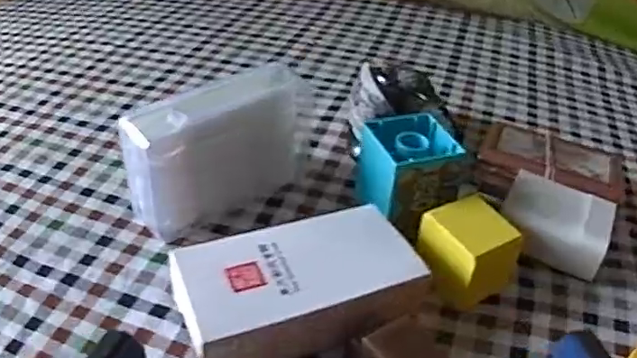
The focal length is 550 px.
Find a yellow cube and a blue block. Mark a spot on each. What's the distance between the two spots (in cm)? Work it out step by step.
Yellow cube: at (468, 247), depth ≈ 18.5 cm
Blue block: at (410, 161), depth ≈ 20.0 cm
Offset in the image plane ≈ 3.5 cm
Depth offset = 20.0 - 18.5 = 1.5 cm
Distance = √(offset in the image plane² + depth offset²) = √(3.5² + 1.5²) = 3.8 cm
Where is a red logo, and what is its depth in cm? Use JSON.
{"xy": [245, 278], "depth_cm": 17.0}
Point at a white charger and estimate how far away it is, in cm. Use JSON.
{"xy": [558, 224], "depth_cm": 21.1}
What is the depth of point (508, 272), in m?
0.201
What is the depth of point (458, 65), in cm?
37.3
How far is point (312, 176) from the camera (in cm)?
25.8
